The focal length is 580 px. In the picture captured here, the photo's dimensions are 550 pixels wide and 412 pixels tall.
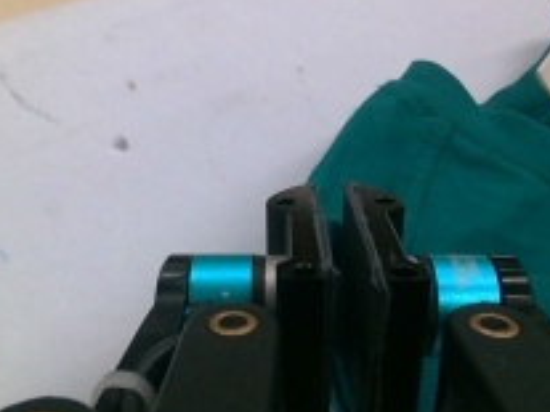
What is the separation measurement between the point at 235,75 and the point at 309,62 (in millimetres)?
34

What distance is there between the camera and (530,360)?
0.215 feet

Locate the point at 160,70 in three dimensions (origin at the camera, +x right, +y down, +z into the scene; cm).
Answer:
(-4.7, -5.6, 24.1)

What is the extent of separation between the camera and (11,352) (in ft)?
0.52

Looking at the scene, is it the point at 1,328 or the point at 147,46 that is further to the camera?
the point at 147,46

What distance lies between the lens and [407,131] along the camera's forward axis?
188mm

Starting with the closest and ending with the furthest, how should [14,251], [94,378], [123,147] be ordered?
[94,378]
[14,251]
[123,147]

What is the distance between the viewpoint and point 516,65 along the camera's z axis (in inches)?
10.57

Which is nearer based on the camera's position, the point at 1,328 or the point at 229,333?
the point at 229,333

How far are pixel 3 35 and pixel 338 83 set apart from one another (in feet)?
0.47

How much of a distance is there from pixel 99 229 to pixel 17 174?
0.127 ft

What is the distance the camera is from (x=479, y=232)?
18.8 centimetres

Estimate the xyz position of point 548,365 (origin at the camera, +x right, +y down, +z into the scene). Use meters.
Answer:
(0.031, 0.018, 0.064)

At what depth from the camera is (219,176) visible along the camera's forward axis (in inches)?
8.14

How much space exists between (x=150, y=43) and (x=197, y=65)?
25 mm

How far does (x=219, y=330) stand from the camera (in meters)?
0.07

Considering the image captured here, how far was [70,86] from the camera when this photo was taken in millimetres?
230

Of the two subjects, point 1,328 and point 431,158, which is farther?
point 431,158

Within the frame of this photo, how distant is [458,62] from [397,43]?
0.03m

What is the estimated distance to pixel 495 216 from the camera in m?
0.19

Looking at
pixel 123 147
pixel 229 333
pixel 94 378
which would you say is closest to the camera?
pixel 229 333

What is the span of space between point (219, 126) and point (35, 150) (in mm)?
67

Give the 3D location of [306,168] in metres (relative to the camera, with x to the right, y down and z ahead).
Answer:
(0.012, -0.014, 0.213)
